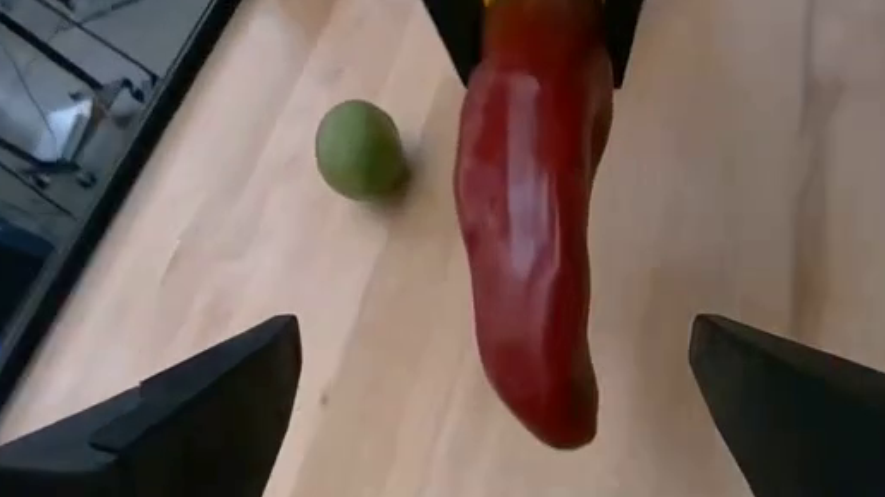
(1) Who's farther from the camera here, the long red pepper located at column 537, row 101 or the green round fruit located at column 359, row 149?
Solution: the green round fruit
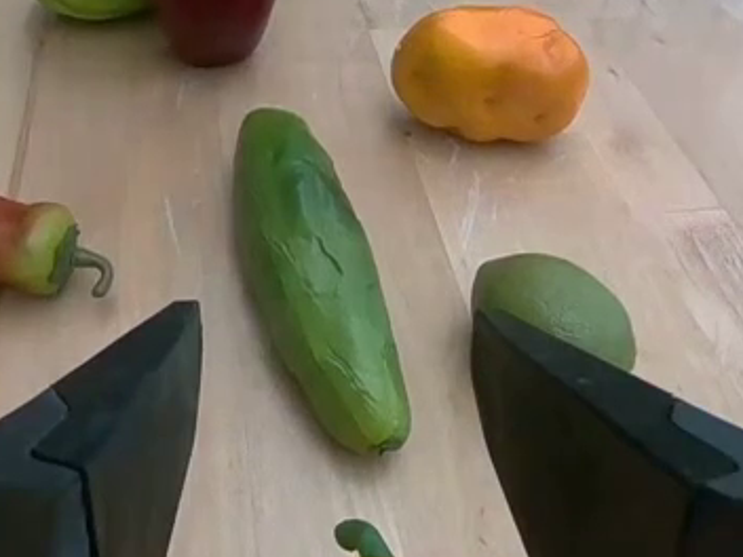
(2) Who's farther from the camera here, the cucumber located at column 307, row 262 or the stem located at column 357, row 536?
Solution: the cucumber
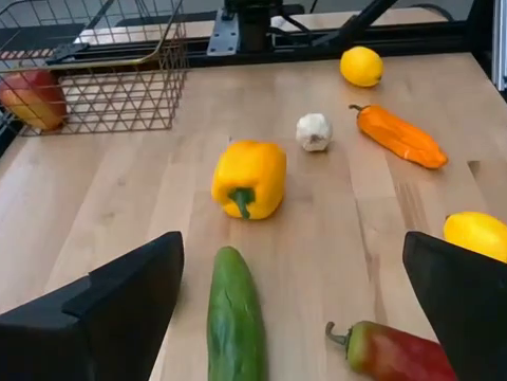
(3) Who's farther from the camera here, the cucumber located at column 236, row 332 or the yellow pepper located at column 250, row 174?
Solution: the yellow pepper
